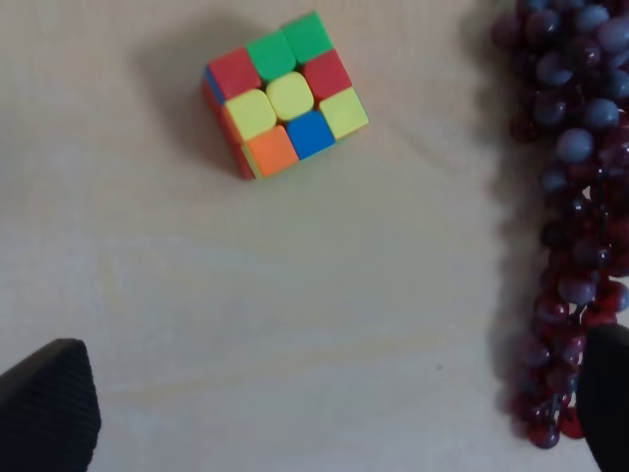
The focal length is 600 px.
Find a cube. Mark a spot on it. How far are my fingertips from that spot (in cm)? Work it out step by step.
Where the fingertips would meet: pixel (335, 376), depth ≈ 12.0 cm
Cube: pixel (284, 93), depth ≈ 26.4 cm
Forward = object depth − fingertip depth = 26.4 − 12.0 = 14.4 cm
Right of the fingertips ≈ -1.8 cm
Down from the fingertips ≈ -9.1 cm
Total distance = √(forward² + right² + down²) = √(14.4² + (-1.8)² + (-9.1)²) = 17.1 cm
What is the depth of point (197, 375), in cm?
31.3
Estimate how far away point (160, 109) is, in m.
0.300
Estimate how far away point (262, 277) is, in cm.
31.8
